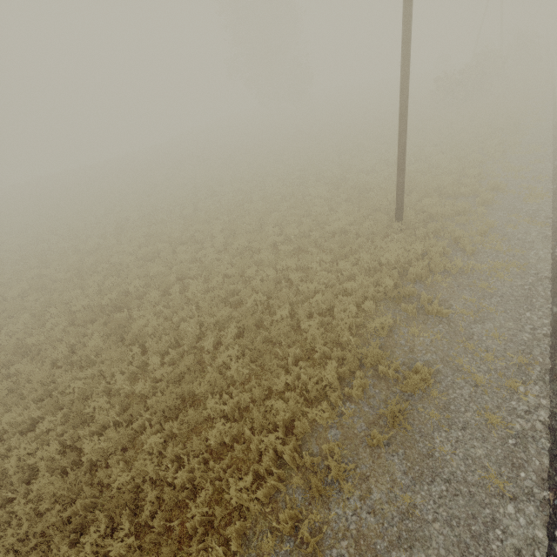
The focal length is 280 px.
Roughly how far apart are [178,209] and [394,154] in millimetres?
14148

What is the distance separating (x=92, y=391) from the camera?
7578 mm

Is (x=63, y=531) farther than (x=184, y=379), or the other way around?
(x=184, y=379)

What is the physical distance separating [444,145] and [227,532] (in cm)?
2054

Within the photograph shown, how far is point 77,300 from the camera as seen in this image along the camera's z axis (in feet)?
37.3

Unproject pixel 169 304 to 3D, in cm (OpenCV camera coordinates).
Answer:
(-392, 92, 1001)

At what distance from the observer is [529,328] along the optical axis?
643 cm

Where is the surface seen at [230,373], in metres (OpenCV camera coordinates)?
(-1.17, 2.32, 6.77)

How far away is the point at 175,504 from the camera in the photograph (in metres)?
5.29

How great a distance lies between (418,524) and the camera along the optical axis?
4258 millimetres

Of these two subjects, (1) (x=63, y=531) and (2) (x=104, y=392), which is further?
(2) (x=104, y=392)

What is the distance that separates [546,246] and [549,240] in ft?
1.26

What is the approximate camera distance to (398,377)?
6039 millimetres

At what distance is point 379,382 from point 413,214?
7.26 metres

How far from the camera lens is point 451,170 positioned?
13.5 metres

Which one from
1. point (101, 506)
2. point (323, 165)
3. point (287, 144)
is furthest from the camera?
point (287, 144)

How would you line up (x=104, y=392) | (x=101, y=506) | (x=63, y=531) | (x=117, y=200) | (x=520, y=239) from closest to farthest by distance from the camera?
(x=63, y=531), (x=101, y=506), (x=104, y=392), (x=520, y=239), (x=117, y=200)

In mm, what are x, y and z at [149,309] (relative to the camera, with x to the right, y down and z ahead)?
(-4441, 1062, 9570)

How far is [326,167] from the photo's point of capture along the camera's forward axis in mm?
18141

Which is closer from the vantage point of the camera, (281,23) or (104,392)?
(104,392)

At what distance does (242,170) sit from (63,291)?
48.1 feet
